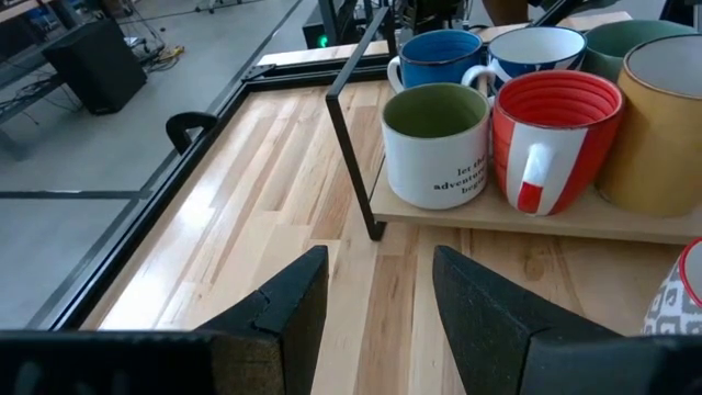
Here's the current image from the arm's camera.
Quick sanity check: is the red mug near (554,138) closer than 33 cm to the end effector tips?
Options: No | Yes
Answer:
Yes
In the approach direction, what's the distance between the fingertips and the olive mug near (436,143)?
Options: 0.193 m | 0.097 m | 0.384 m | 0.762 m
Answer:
0.193 m
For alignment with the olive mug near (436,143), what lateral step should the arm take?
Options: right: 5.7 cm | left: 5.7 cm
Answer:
right: 5.7 cm
